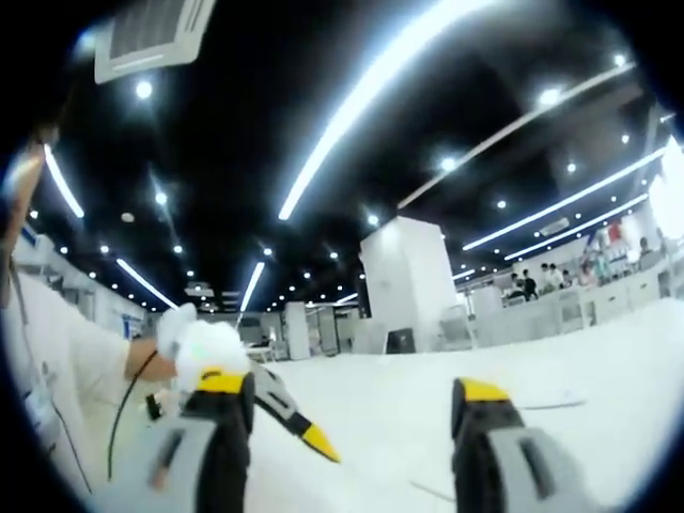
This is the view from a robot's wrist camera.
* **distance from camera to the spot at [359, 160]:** 2.40m
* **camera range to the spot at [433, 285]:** 3.19m
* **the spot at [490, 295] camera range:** 2.29m
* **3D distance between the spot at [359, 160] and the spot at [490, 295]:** 2.22m
